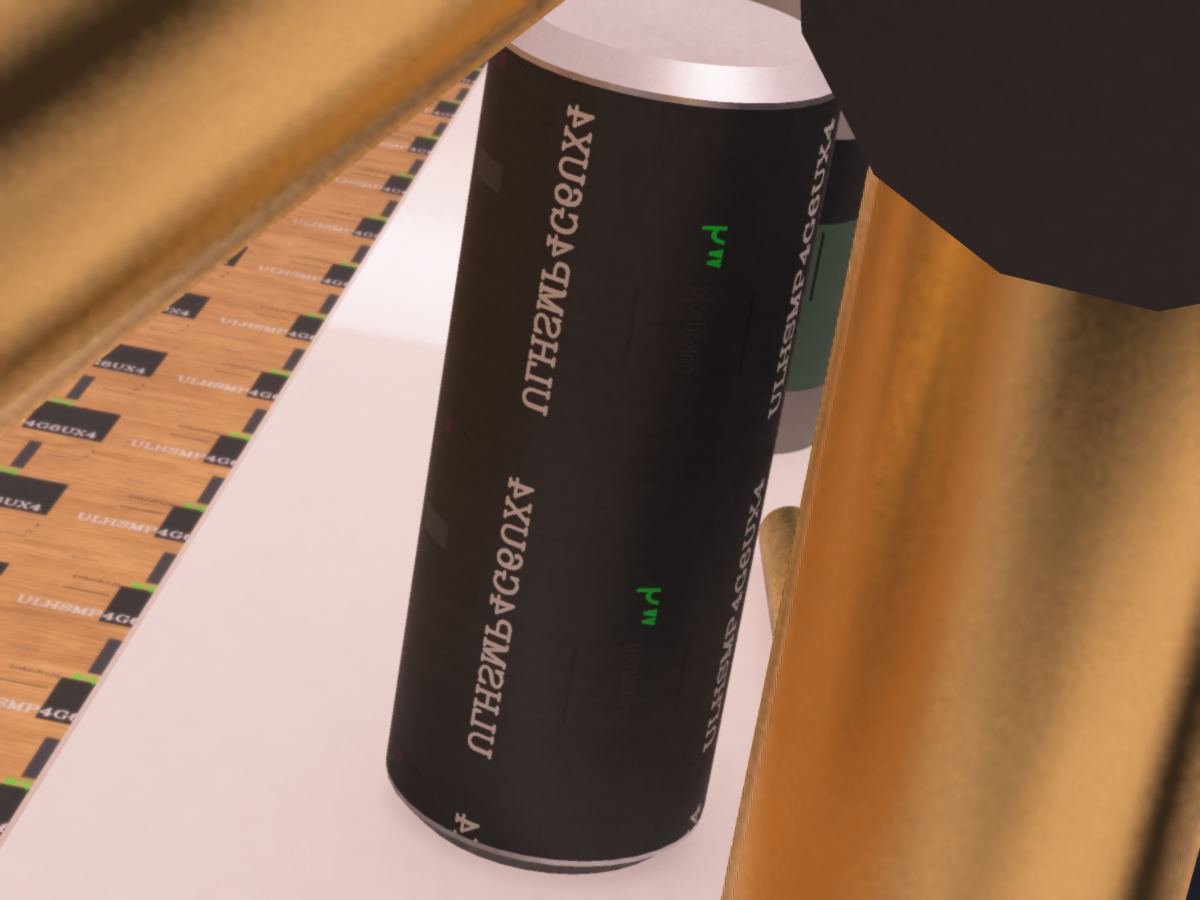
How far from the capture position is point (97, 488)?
8.983ft

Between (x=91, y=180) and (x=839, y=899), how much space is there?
0.342 ft

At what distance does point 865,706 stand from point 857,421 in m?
0.03

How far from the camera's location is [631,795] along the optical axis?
0.46 m

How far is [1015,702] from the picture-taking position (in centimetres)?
24.6

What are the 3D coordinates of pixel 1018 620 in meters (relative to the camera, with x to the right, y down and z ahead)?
(0.035, 0.014, 0.243)

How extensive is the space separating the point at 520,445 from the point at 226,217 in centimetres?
23.8

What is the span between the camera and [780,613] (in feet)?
0.88

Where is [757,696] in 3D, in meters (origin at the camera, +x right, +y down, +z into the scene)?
(0.029, 0.045, 0.533)

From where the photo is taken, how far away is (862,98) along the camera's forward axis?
0.728 ft

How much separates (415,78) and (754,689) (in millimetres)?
348

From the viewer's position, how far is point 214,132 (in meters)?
0.19

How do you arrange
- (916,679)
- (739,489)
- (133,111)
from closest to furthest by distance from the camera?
(133,111) < (916,679) < (739,489)

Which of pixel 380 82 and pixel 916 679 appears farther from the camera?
pixel 916 679

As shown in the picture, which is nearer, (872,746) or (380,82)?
(380,82)

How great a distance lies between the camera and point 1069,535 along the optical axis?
24.0cm

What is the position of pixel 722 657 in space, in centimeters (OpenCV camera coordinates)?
(1.9, 3.3, 46.1)

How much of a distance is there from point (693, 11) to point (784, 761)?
0.20 metres

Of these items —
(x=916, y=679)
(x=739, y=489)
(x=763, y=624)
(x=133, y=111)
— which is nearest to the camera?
(x=133, y=111)

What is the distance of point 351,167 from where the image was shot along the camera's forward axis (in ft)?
12.23

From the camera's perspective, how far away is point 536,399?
432mm

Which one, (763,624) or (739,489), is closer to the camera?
(739,489)

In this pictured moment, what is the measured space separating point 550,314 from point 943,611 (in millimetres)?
188
